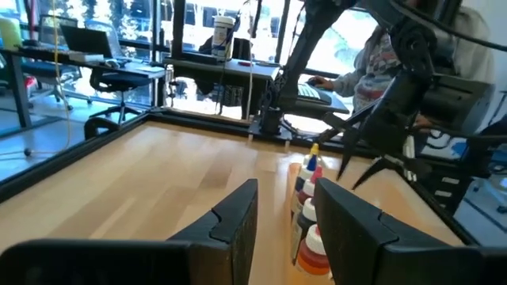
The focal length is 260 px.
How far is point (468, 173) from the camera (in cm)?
73.7
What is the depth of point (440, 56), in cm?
38.6
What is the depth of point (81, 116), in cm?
301.1
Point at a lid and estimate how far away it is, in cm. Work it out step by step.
Position in the image: (314, 241)
Endpoints: (309, 228), (317, 253)
Apparent span = sqrt((317 - 309)**2 + (253 - 228)**2) = 26 px
Physical span ~ 2.4 cm
Depth = focal length * physical span / apparent span = 260 * 2.4 / 26 = 24.0 cm
